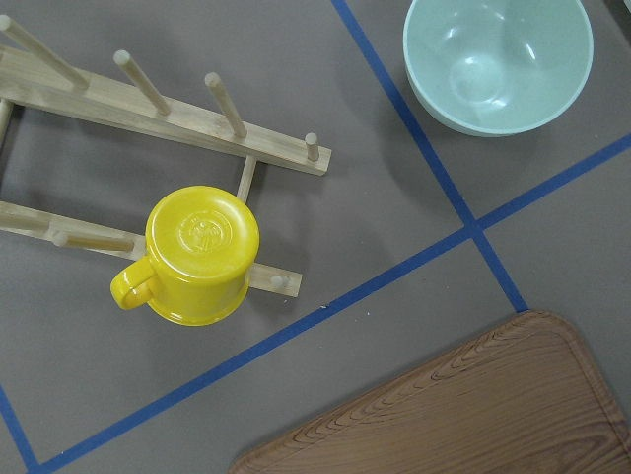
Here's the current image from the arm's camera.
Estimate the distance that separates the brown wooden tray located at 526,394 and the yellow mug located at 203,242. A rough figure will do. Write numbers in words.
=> Two hundred sixty-three millimetres
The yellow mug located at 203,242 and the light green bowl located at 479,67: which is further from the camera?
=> The light green bowl
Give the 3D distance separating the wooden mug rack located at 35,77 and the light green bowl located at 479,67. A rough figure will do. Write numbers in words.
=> Three hundred thirty-three millimetres
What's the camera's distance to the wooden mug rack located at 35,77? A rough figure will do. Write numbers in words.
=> Three hundred thirteen millimetres
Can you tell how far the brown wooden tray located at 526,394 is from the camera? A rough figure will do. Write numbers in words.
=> Three hundred forty-four millimetres
